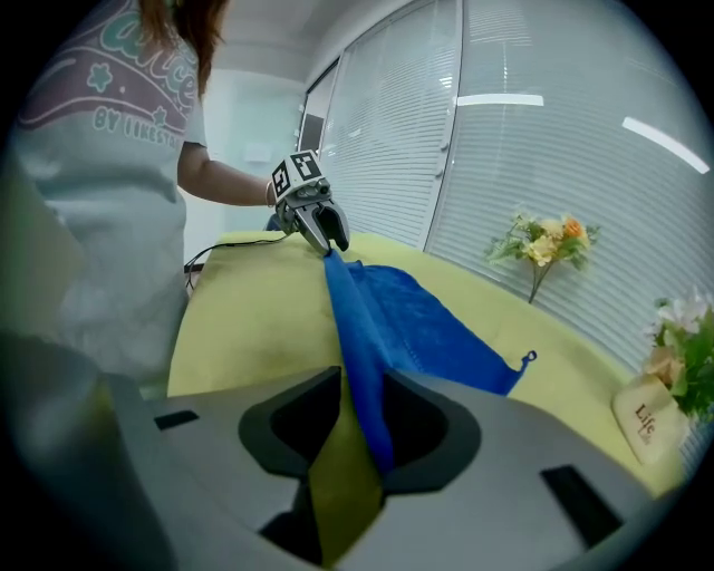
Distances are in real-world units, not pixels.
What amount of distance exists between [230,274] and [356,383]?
0.223 meters

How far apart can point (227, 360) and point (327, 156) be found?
4.531 ft

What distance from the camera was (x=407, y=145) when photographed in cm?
55.3

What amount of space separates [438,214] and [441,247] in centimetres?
11.2

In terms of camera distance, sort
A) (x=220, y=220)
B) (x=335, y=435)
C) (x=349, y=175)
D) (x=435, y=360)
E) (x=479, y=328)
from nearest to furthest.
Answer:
(x=335, y=435)
(x=435, y=360)
(x=479, y=328)
(x=349, y=175)
(x=220, y=220)

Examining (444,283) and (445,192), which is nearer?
(444,283)

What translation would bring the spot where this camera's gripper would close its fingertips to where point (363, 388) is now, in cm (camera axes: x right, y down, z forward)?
(0.9, 1.7, -0.4)

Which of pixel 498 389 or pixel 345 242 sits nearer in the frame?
pixel 498 389

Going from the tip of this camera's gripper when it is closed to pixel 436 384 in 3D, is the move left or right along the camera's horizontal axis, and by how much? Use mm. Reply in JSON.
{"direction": "right", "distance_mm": 46}

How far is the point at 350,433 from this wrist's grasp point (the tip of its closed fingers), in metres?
0.045

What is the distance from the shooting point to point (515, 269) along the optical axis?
1.180 feet

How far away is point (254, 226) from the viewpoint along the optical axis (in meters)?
1.832

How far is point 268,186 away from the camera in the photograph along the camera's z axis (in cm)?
29.6

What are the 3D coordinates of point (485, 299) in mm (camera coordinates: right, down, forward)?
(248, 29, 286)

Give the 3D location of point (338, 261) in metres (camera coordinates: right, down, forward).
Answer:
(-0.034, -0.037, 0.264)

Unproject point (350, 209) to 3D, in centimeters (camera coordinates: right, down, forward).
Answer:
(-5.1, -43.4, 91.4)

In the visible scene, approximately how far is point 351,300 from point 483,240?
1.556ft

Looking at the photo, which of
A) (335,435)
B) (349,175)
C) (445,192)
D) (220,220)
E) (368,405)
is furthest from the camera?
(220,220)

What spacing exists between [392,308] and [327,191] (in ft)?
0.824

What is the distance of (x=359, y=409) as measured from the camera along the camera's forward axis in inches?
3.75

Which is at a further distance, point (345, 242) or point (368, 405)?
point (345, 242)

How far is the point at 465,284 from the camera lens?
1.106ft

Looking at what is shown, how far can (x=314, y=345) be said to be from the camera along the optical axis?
0.130 m

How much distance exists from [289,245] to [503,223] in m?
0.567

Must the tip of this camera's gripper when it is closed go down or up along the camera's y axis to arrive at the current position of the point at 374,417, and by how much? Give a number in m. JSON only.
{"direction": "down", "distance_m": 0.030}

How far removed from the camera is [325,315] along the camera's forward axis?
170 mm

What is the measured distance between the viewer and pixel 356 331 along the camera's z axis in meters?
0.136
